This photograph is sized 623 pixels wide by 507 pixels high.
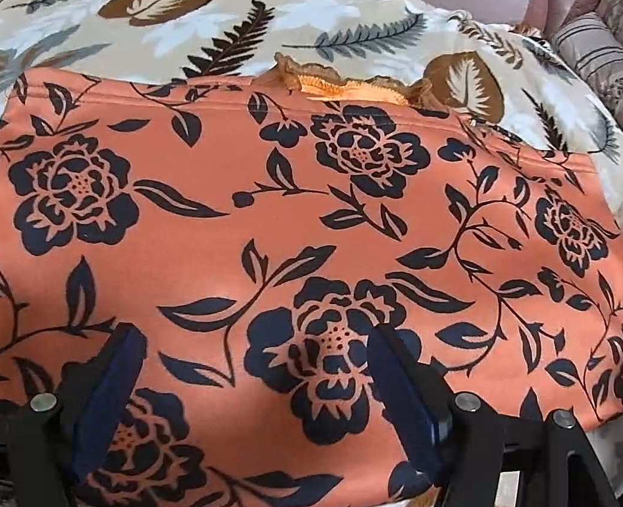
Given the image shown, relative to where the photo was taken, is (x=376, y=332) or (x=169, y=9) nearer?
(x=376, y=332)

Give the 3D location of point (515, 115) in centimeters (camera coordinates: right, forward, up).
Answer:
(24.0, 35.5, 15.1)

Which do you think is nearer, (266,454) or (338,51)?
(266,454)

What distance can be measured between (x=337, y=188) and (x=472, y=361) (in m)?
0.116

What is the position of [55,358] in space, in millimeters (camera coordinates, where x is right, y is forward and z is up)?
(-106, 124, -47)

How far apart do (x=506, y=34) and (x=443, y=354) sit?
626 millimetres

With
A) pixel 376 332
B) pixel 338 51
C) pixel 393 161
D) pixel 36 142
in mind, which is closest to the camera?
pixel 376 332

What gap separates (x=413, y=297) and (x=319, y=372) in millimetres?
57

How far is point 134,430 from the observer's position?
12.3 centimetres

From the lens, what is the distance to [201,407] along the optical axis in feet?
0.440

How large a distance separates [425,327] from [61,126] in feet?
0.755

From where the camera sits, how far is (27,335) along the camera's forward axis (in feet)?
0.401

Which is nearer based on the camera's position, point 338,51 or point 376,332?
point 376,332

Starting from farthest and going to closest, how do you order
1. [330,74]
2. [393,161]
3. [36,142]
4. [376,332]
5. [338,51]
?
[338,51] → [330,74] → [393,161] → [36,142] → [376,332]

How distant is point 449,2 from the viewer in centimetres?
51.3

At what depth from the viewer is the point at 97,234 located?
0.153 meters

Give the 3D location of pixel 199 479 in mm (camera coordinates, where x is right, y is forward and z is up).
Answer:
(-39, 118, -88)

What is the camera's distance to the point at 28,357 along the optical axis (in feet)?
0.390

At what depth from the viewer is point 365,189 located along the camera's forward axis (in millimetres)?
206

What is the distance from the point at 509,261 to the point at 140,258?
197 mm

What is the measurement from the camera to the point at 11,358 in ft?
0.376

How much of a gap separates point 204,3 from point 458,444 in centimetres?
45.0

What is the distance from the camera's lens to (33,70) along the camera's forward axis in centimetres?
16.8
